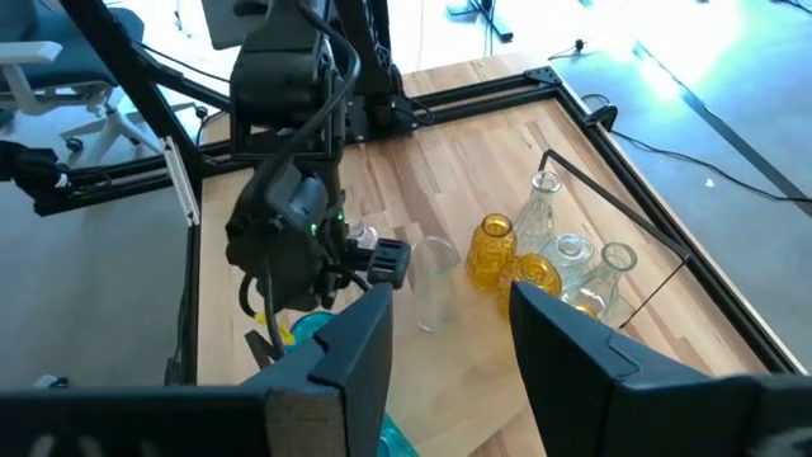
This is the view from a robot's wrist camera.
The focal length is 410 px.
(1) Do you know how wide the amber vase near column 491, row 248 is? No need to be exact. Spell it out.
Solution: fifty-one millimetres
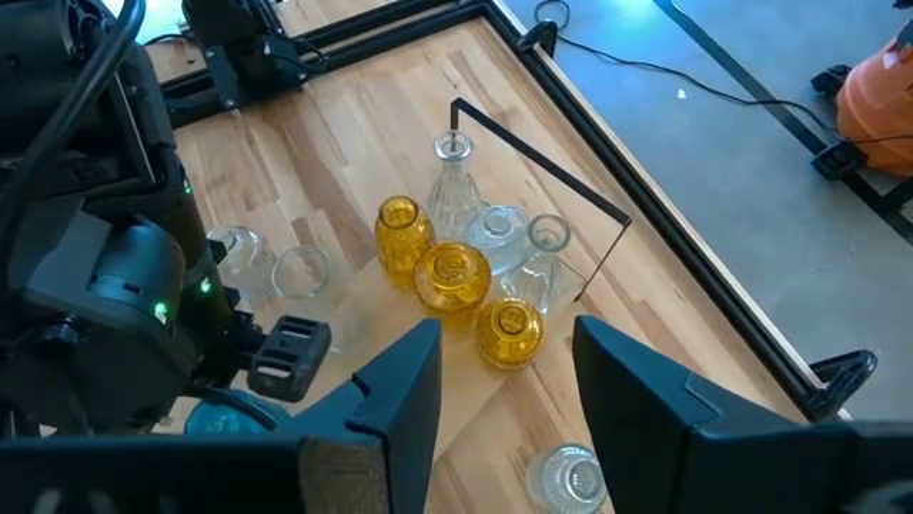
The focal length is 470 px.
(2) Do you know how wide the yellow vase near column 508, row 327 is? No need to be exact. Spell it out.
Solution: fifty-seven millimetres
